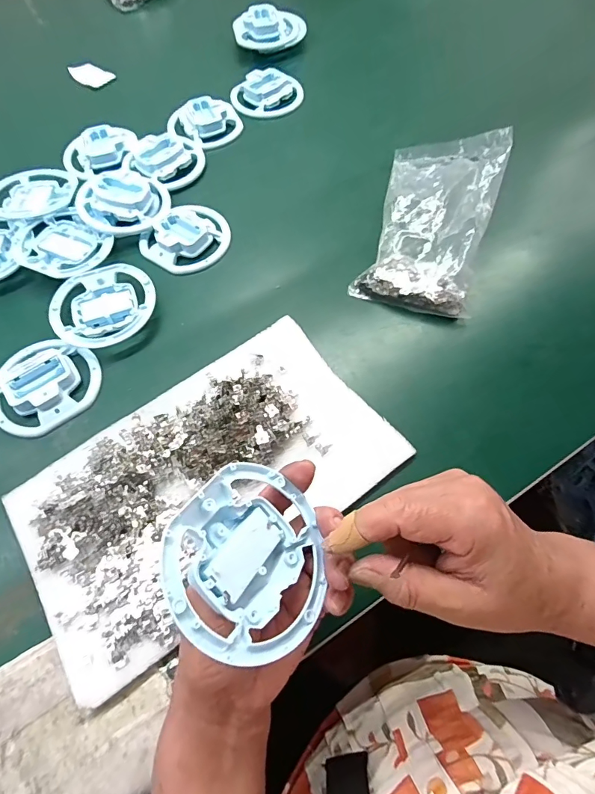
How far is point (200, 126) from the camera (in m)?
0.567
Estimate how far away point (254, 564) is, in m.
0.235
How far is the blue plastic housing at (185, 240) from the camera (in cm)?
48.6
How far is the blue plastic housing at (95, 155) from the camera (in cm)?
55.6
